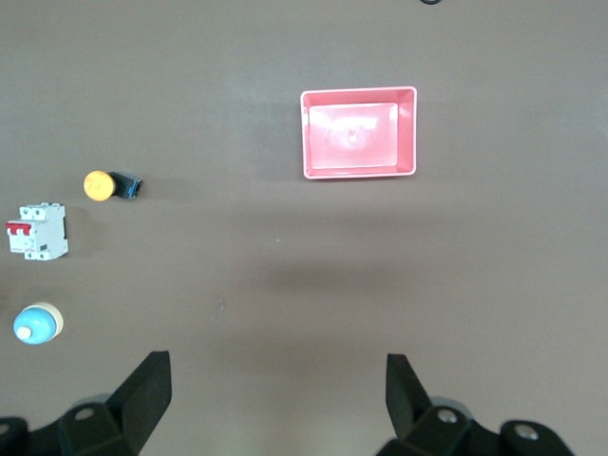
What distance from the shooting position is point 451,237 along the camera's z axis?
1.832 ft

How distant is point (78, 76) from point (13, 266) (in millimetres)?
317

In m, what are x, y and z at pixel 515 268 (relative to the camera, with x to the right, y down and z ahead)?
(0.324, 0.060, 0.567)

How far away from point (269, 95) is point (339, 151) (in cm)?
12.8

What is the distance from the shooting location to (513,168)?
537 millimetres

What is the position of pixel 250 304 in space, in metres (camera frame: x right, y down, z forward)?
(-0.089, 0.119, 0.586)

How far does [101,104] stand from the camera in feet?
1.74

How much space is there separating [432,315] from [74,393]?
24.32 inches

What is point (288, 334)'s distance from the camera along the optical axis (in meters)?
0.59

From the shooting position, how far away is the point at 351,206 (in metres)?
0.55

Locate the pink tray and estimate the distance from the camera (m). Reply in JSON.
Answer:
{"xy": [359, 132], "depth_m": 0.528}

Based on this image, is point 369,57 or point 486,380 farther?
point 486,380

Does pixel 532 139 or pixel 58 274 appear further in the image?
pixel 58 274

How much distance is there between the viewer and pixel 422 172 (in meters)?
0.54

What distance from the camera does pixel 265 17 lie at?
50.2cm

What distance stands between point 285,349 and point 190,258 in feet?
0.69

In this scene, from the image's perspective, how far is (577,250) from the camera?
56.0 centimetres

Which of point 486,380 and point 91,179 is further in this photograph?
point 486,380
